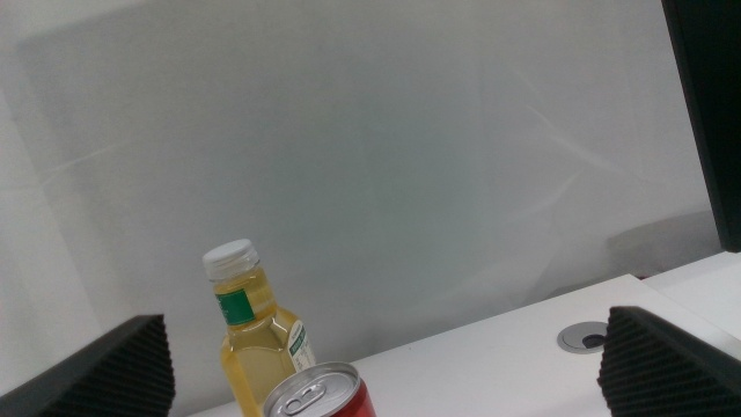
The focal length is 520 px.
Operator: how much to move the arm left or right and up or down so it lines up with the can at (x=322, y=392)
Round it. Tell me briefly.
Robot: Needs 0.03m left and 0.11m down to point at the can at (x=322, y=392).
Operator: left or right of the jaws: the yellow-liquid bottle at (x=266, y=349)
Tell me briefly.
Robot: Left!
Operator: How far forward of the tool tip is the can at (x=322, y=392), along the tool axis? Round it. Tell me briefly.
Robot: 0.12m in the pointing direction.
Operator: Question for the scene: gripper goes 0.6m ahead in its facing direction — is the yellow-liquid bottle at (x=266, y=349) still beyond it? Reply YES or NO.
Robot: NO.
